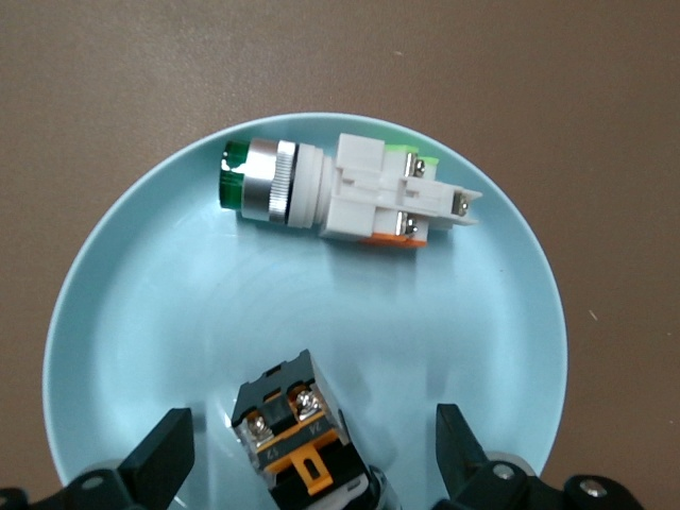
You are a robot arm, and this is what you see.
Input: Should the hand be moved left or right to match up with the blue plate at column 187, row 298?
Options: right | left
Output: left
